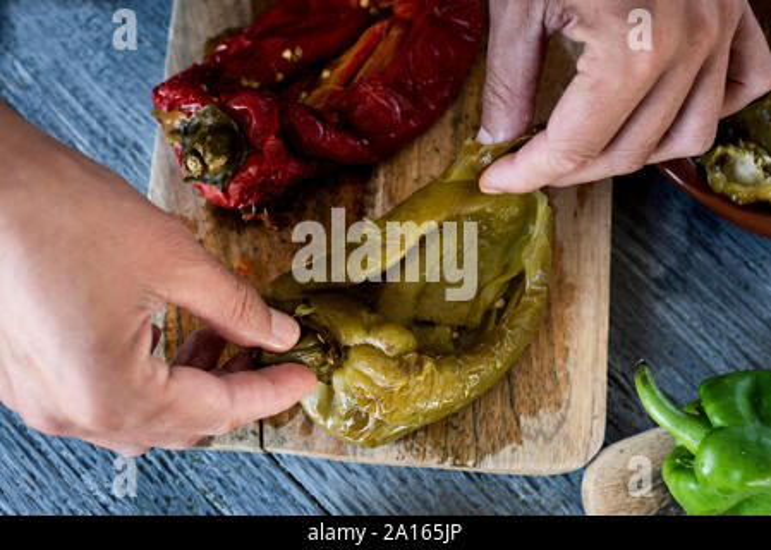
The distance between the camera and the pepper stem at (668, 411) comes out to 0.496 meters.
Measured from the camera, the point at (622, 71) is 0.417 meters away.
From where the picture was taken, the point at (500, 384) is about 0.520 meters away.
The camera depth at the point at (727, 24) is 0.426 meters.
